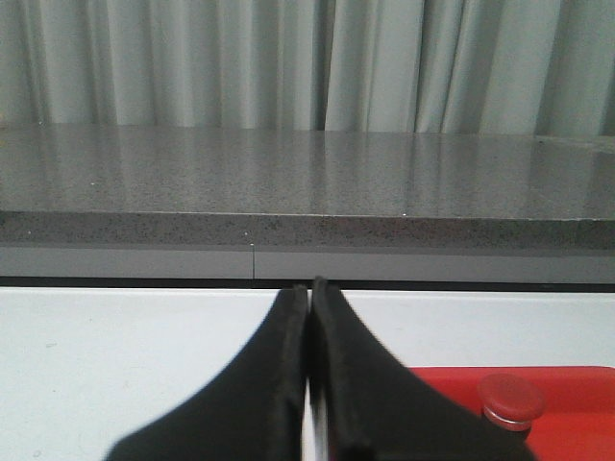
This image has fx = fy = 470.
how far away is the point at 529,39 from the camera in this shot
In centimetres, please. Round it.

98cm.

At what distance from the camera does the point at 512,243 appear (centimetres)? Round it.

56cm.

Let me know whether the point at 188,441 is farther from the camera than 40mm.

Yes.

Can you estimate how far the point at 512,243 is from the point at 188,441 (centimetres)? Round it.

56cm.

